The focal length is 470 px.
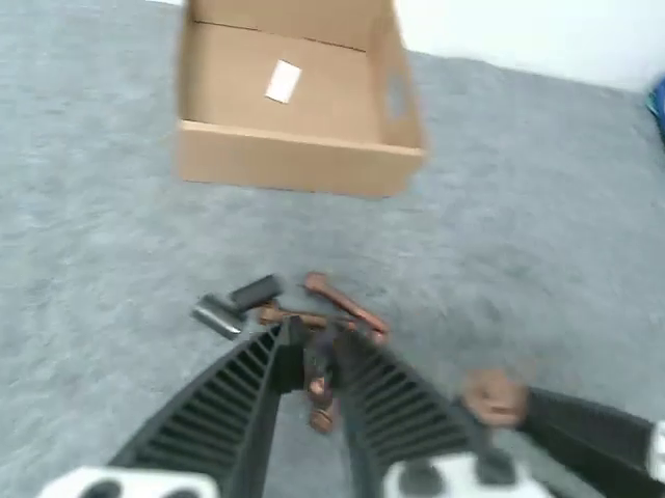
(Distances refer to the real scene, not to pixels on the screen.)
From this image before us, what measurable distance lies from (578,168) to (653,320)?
6.88 inches

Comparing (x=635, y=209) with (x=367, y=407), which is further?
(x=635, y=209)

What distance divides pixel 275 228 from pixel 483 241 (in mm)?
196

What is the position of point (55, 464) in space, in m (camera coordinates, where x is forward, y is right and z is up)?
(0.275, -0.161, -0.126)

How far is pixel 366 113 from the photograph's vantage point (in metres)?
0.461

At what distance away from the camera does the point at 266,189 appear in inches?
15.51

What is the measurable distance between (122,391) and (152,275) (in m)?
0.081

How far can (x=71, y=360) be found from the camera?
30.0 centimetres

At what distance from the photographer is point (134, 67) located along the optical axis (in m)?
0.408

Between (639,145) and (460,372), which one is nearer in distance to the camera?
(460,372)

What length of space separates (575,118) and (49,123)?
544mm

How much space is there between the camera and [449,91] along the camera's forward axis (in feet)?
1.685

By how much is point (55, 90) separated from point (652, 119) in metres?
0.672

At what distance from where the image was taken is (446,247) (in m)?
0.422

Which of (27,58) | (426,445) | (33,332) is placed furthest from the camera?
(27,58)

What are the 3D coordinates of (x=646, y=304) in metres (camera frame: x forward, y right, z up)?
(0.462, 0.311, -0.054)

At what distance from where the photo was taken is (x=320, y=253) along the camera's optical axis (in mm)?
383

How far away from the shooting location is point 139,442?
80mm

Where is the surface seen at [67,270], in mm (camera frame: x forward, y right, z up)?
(321, -180, -14)

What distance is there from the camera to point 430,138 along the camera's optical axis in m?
0.475

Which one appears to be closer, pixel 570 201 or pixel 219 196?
pixel 219 196

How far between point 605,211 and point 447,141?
0.188 m

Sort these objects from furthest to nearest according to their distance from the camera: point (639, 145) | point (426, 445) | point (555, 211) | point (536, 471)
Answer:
point (639, 145), point (555, 211), point (536, 471), point (426, 445)
